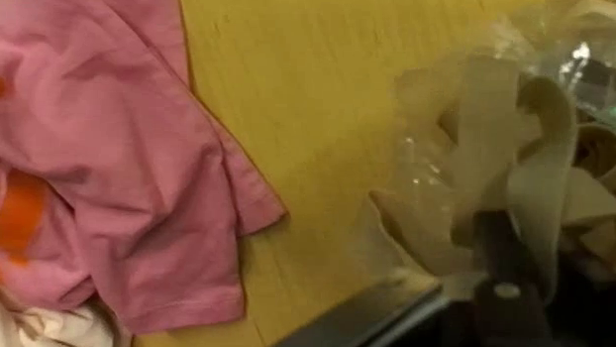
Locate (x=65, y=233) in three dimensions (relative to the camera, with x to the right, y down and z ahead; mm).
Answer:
(-131, 33, 418)

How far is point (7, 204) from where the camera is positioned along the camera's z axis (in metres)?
0.403

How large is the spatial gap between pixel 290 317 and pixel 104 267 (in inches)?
4.41

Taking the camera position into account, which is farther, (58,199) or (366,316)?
(58,199)

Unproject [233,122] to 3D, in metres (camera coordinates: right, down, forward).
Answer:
(-0.041, -0.028, 0.414)

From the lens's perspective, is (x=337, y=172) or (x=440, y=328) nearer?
(x=440, y=328)

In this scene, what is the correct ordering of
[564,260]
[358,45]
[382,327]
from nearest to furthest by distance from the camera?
[382,327] → [564,260] → [358,45]

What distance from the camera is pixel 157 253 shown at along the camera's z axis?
423mm

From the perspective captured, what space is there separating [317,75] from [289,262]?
11.5 centimetres

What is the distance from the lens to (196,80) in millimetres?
413

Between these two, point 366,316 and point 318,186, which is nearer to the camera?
point 366,316

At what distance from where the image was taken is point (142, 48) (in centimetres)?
39.8

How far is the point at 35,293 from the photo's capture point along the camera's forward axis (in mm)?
442

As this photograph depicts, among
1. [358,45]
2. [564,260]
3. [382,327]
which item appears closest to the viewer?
[382,327]

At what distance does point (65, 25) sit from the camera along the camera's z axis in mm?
400

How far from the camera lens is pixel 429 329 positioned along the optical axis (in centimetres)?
11.5

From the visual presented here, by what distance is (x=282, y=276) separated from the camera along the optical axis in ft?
1.445

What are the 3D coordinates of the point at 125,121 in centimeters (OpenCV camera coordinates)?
(-9.5, -2.7, 39.8)

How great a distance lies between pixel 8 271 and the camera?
439 mm

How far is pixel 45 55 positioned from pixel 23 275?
4.98 inches

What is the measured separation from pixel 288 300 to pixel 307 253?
3.6cm

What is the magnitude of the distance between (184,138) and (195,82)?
3.3 cm

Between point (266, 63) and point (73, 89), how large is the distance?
0.101 meters
